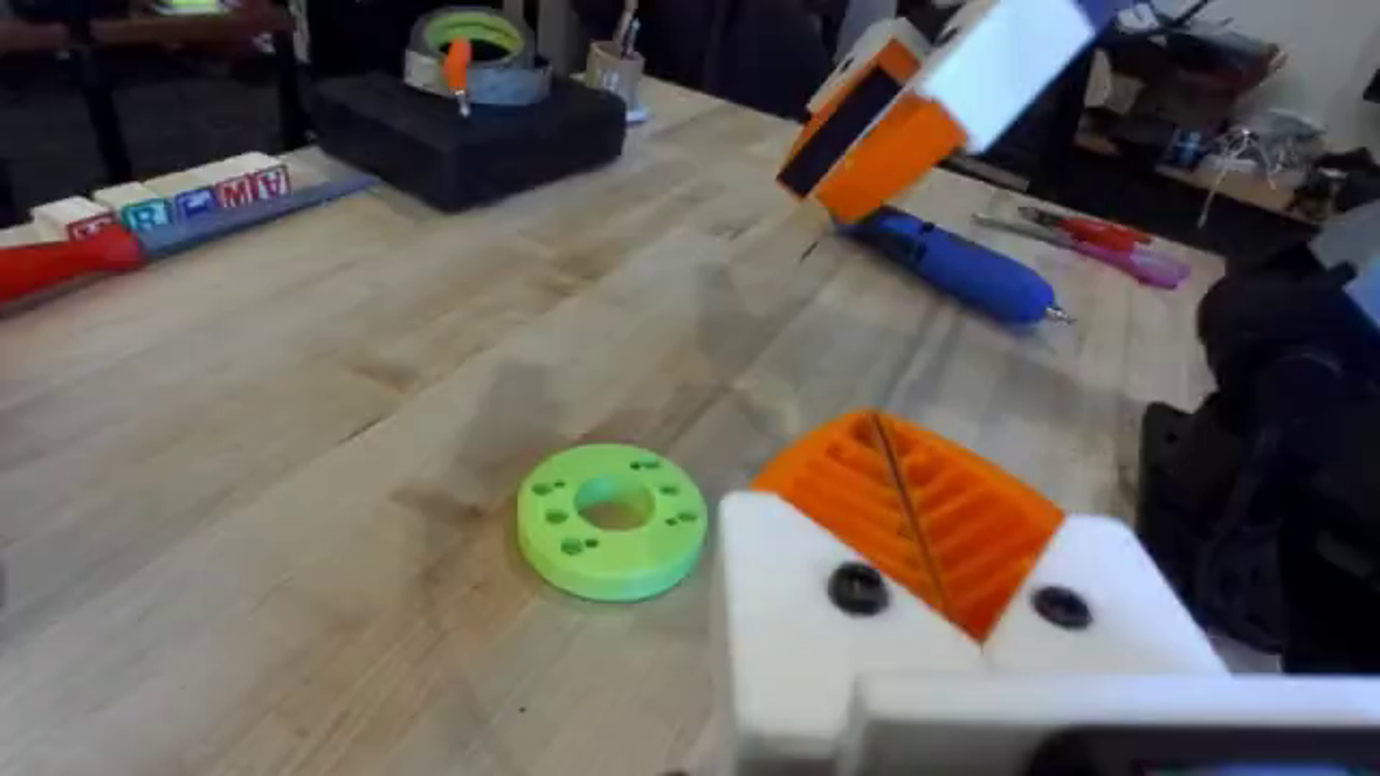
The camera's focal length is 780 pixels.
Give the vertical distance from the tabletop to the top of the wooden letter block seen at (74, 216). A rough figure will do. Its top is 28 mm up.
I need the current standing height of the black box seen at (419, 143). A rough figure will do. I'd say 63 mm.
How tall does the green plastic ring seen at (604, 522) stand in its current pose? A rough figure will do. It stands 21 mm high.
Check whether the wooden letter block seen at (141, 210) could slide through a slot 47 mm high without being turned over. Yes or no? Yes
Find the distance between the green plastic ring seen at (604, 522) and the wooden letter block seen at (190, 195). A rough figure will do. I'd say 393 mm.
